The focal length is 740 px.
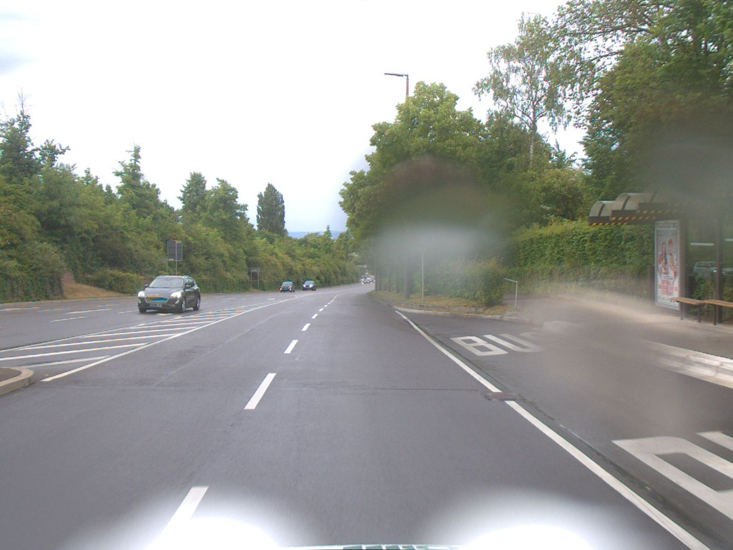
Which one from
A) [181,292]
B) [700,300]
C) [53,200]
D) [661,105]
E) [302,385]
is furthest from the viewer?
[53,200]

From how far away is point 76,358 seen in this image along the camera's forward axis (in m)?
13.4

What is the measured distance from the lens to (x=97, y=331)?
19.5 metres

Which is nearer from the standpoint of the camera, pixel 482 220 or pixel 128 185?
pixel 482 220

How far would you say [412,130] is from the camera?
1431 inches

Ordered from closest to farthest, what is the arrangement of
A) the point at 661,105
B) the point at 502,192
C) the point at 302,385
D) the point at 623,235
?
1. the point at 302,385
2. the point at 661,105
3. the point at 623,235
4. the point at 502,192

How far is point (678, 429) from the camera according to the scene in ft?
23.4

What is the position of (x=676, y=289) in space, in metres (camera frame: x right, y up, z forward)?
(7.33, -0.33, 17.54)

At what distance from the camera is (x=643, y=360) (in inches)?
476

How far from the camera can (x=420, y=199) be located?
34.6 meters

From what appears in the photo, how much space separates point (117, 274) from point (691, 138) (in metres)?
43.2

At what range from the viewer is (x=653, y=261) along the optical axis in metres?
20.0

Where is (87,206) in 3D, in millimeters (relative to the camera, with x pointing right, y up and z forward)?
(-17695, 4146, 46746)

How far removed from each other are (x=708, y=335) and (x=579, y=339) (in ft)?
8.98

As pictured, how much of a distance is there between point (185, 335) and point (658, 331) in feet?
36.6

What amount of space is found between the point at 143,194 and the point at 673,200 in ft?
189

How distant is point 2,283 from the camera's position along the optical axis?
1339 inches

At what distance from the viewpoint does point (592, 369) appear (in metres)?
11.4

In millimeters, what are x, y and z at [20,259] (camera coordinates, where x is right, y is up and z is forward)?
(-17230, 745, 36815)

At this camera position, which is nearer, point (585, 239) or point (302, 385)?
point (302, 385)

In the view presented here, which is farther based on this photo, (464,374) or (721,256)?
(721,256)

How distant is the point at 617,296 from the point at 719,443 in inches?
611

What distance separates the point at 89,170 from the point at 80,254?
48.1ft
